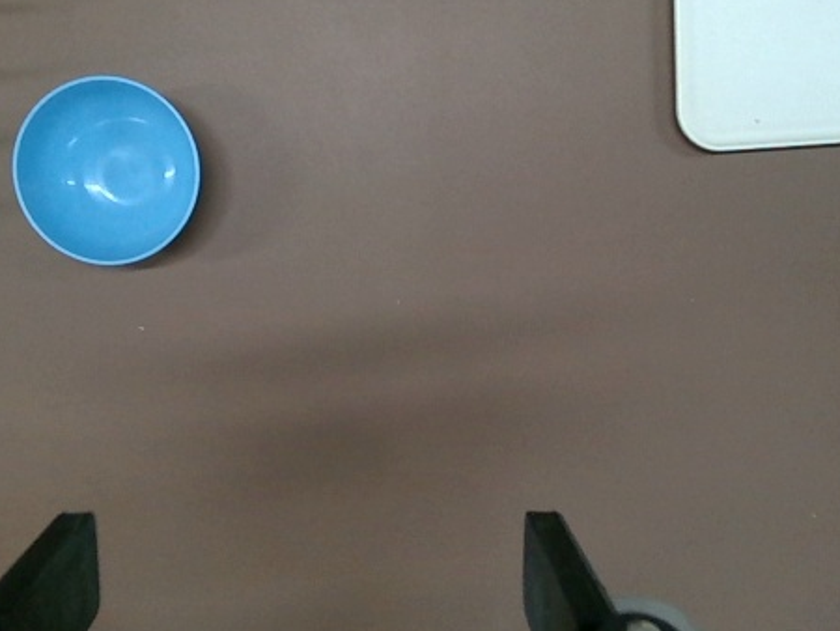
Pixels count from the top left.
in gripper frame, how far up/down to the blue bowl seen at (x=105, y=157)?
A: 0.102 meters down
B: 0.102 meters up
B
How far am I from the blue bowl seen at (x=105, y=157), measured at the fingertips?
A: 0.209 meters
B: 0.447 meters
B
